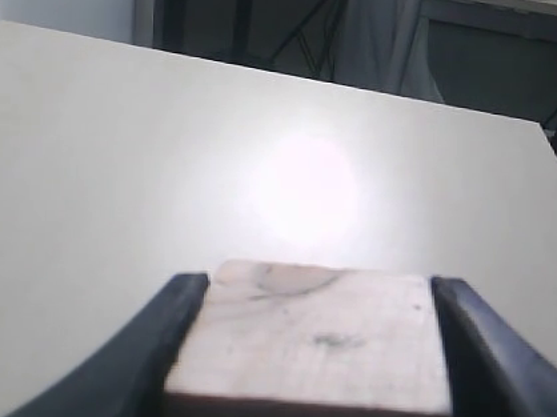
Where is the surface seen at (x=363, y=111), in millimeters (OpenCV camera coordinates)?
(101, -116, 772)

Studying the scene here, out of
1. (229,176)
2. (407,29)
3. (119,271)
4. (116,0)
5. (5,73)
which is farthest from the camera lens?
(407,29)

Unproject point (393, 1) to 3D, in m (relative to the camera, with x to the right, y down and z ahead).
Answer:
(0.369, -0.662, 2.044)

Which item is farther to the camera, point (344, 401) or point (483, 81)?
point (483, 81)

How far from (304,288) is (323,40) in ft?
7.998

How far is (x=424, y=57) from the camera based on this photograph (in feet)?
6.581

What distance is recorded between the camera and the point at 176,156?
620mm

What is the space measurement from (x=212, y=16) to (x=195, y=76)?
202.8 cm

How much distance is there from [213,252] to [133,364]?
0.428 meters

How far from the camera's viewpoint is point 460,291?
104mm

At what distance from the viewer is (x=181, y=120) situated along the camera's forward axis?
2.227 feet

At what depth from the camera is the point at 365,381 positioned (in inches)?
3.27

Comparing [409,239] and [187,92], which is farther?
[187,92]

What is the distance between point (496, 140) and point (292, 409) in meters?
0.734

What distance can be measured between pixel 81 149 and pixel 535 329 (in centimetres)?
41.1

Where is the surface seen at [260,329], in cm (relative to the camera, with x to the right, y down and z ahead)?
(-0.2, 1.7, 9.6)

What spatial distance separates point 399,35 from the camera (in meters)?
1.839

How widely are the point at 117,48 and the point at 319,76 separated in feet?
5.538

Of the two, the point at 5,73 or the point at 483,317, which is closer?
the point at 483,317

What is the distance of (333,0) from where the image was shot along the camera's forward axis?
8.002 ft

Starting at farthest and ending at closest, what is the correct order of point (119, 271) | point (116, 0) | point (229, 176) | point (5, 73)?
point (116, 0) > point (5, 73) > point (229, 176) > point (119, 271)

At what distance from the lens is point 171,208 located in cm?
54.9

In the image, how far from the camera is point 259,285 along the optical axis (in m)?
0.109
